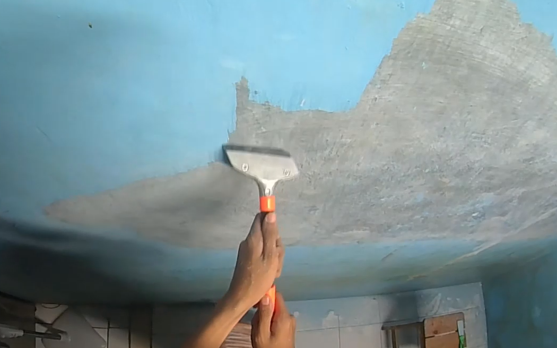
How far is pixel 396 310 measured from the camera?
6.267 feet

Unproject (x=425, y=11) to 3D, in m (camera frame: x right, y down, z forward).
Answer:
(0.159, -0.168, 0.280)

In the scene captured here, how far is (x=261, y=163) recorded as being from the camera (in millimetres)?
460

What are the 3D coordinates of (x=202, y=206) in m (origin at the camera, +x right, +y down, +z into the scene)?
(-0.150, 0.064, 0.630)

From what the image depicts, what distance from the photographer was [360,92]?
1.275ft

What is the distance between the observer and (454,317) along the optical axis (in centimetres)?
147.7

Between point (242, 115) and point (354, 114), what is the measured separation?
0.15 metres

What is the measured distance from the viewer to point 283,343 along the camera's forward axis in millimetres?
446

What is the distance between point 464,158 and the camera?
0.54 meters

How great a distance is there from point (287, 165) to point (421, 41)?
0.849ft

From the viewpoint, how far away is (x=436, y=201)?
0.71 m

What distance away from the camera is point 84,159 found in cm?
42.7

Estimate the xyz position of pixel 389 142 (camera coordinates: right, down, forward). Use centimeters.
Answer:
(17.4, -5.4, 49.0)

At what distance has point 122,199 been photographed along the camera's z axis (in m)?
0.56
